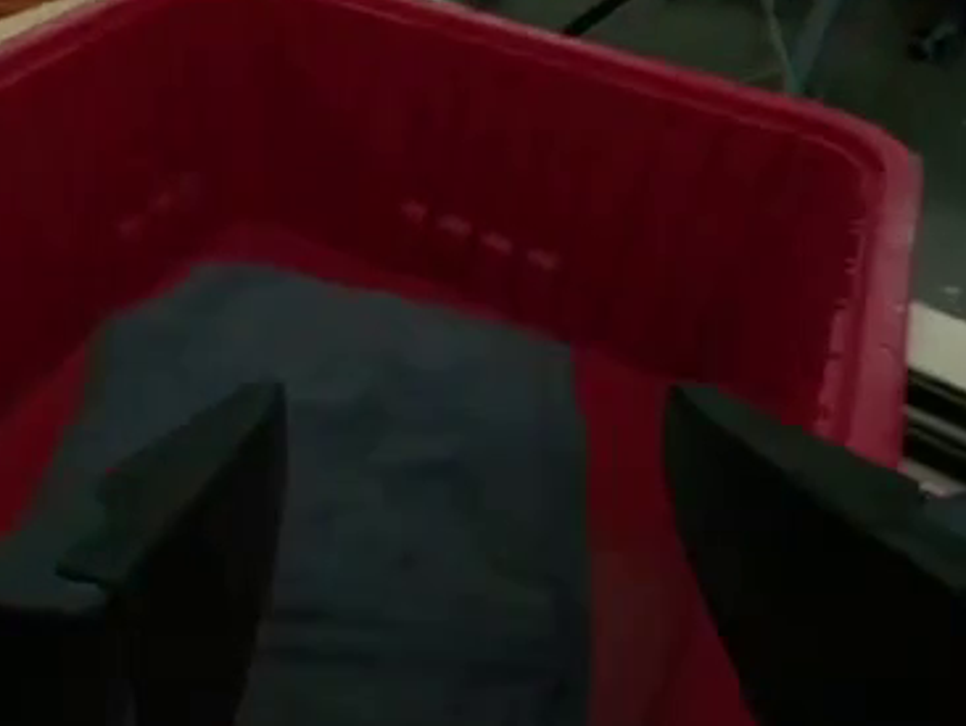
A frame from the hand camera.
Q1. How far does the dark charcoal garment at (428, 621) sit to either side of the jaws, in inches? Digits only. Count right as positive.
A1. -0.1

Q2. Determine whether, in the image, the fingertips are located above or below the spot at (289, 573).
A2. above

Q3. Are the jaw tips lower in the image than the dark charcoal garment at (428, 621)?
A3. no

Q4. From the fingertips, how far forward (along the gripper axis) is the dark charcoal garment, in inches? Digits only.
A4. 6.7

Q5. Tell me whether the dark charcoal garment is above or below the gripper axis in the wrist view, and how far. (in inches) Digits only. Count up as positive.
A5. -7.3

